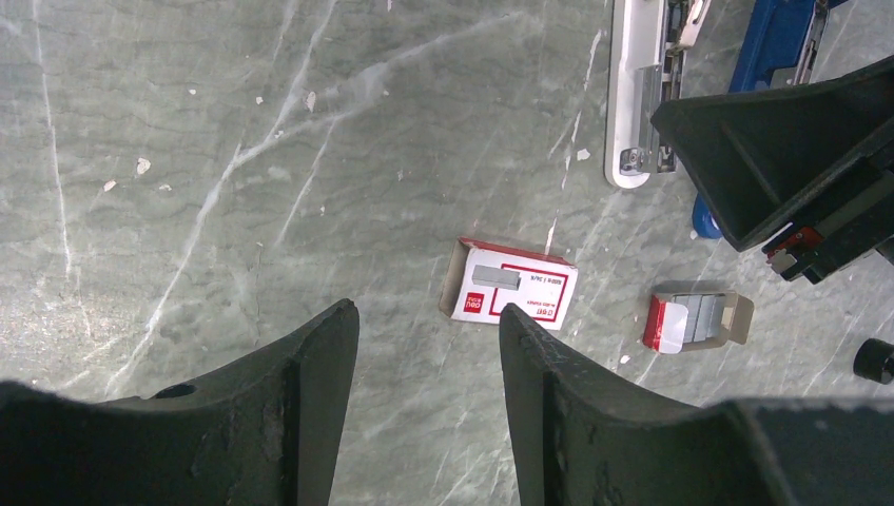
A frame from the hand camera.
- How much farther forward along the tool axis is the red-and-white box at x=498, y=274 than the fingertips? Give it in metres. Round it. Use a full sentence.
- In the gripper's forward direction, the gap from the tips to the red-and-white box at x=498, y=274 measures 0.05m.
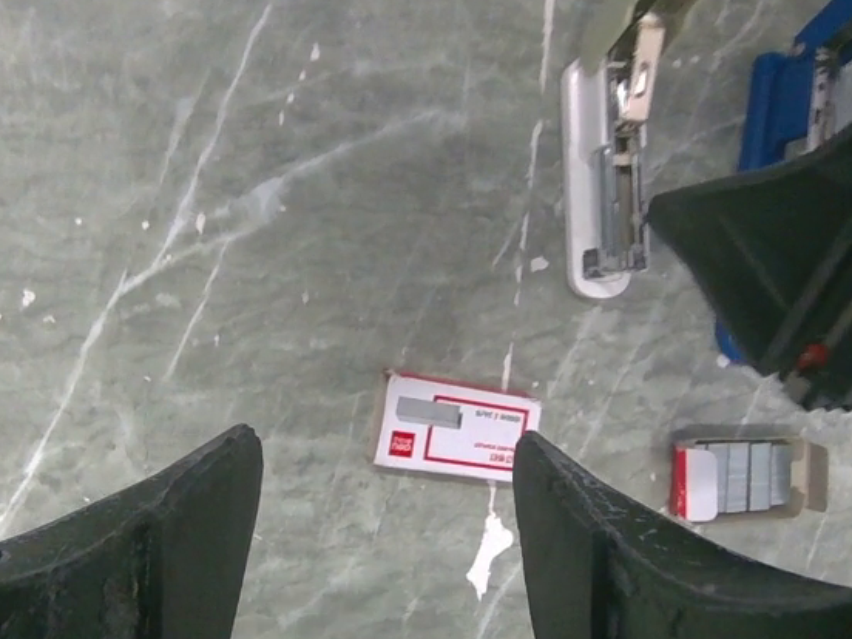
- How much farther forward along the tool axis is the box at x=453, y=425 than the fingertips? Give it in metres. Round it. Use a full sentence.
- In the gripper's forward direction, the gap from the tips to the box at x=453, y=425 measures 0.07m.
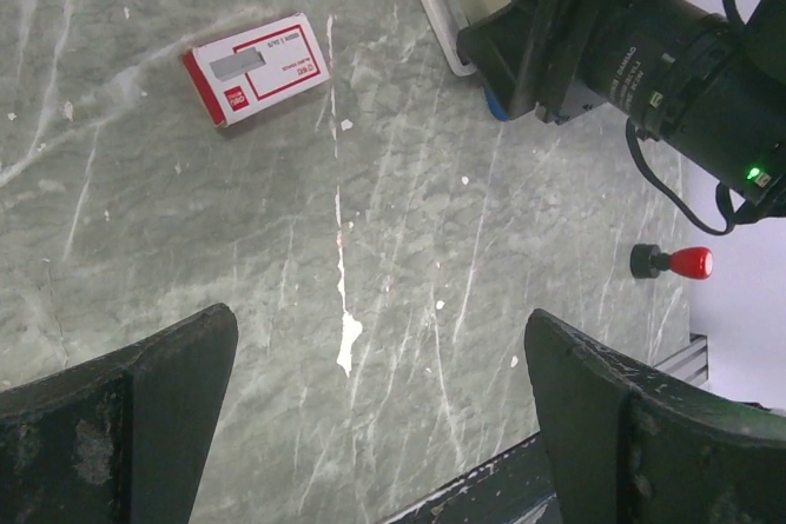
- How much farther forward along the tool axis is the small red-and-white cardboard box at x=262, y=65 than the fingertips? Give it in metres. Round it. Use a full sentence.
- In the gripper's forward direction, the gap from the tips to the small red-and-white cardboard box at x=262, y=65 measures 0.15m.
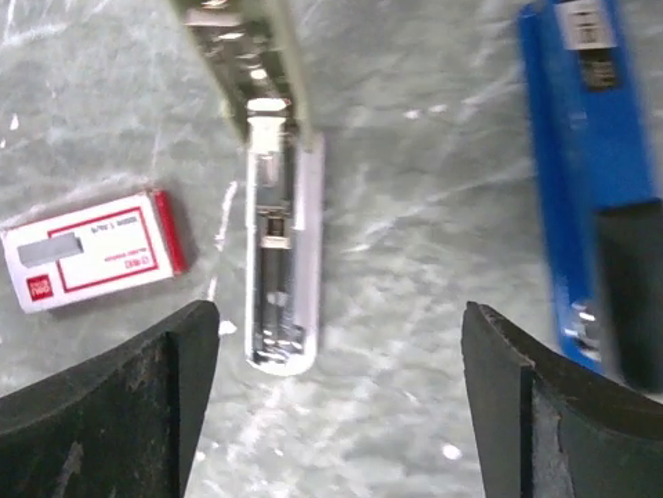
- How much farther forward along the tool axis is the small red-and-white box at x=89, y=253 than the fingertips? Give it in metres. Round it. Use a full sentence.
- In the gripper's forward direction, the gap from the tips to the small red-and-white box at x=89, y=253 measures 0.07m.
